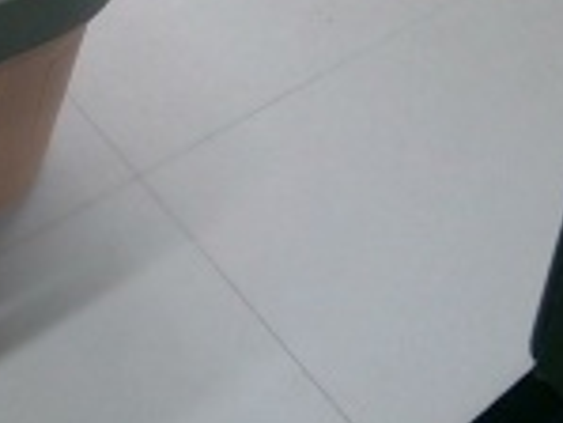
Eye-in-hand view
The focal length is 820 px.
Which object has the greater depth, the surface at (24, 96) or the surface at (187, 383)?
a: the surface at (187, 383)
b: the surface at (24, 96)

a

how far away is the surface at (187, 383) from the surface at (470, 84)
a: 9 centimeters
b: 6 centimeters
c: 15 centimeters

c

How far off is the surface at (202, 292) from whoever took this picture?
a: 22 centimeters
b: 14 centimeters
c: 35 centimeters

a

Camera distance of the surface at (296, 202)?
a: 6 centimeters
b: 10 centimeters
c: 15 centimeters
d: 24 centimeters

d

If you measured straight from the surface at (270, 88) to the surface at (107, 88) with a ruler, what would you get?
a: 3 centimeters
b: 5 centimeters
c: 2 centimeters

b

